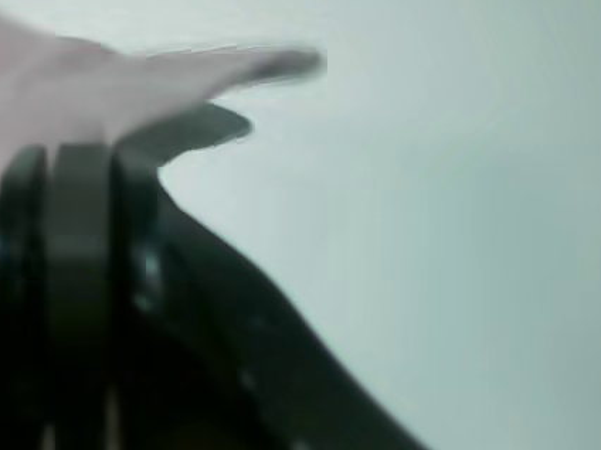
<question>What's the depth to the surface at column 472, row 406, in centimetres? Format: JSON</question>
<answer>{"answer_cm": 20.8}</answer>
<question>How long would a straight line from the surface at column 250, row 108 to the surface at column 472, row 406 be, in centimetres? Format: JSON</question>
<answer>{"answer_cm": 9.4}</answer>
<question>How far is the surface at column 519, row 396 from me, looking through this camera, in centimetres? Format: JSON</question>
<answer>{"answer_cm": 21.2}</answer>
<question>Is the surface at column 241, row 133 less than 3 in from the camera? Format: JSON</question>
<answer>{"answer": false}</answer>
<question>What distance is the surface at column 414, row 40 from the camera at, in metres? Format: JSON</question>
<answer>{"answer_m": 0.210}</answer>
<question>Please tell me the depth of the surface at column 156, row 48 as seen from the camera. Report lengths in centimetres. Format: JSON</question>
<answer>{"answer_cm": 18.9}</answer>
